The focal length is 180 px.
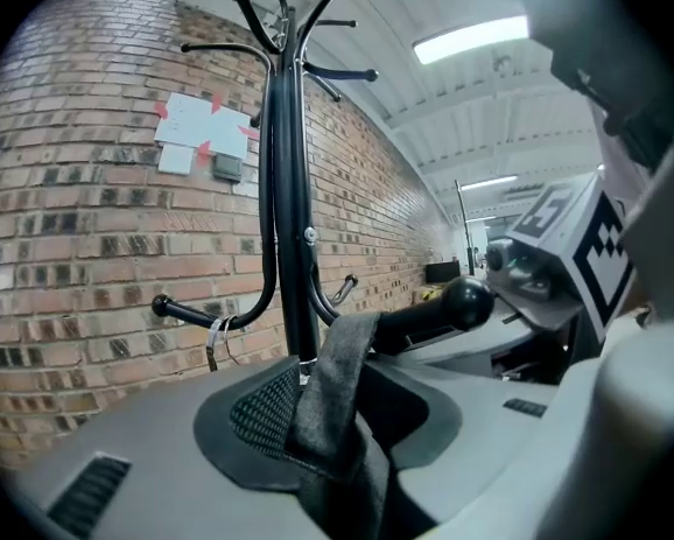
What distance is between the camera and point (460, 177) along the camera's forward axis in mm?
2834

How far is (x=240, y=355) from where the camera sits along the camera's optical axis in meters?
0.445

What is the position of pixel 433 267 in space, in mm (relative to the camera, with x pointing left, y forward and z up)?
(-1193, 2044, 32)

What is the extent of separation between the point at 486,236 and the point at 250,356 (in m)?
3.759

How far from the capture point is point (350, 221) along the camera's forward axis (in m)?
0.923

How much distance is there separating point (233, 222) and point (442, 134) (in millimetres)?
3084

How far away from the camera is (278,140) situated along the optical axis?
14.9 cm

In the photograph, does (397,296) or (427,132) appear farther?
(427,132)

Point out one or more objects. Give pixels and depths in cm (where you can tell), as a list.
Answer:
- low hook [437,310]
- coat rack [285,209]: 14.6 cm

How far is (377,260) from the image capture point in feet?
3.668

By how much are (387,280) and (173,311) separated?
1207mm

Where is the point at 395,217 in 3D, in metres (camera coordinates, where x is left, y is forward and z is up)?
(-0.510, 1.457, 0.454)

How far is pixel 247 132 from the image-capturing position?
0.495m

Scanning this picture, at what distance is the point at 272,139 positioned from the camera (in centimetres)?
14.9

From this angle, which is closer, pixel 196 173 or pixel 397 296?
pixel 196 173

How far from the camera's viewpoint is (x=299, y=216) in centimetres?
14.7

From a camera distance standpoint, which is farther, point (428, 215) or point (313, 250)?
point (428, 215)

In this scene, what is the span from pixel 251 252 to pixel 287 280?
42.8cm
